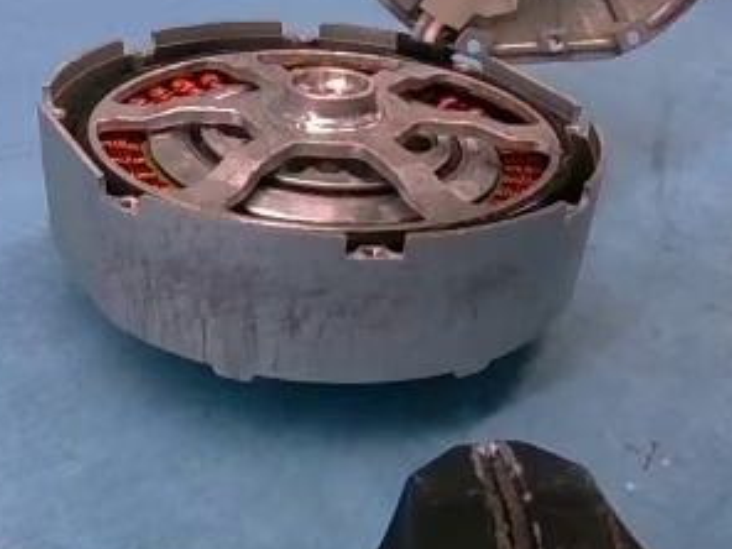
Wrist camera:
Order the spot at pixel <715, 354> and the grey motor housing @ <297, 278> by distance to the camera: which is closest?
The grey motor housing @ <297, 278>.
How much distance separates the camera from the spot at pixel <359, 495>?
13.6cm.
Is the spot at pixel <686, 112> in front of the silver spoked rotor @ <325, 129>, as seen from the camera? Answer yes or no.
No.
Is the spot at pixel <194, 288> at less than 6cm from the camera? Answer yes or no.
No.
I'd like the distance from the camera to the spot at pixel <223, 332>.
14.1cm.
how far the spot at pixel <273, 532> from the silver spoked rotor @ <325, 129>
6.4cm.
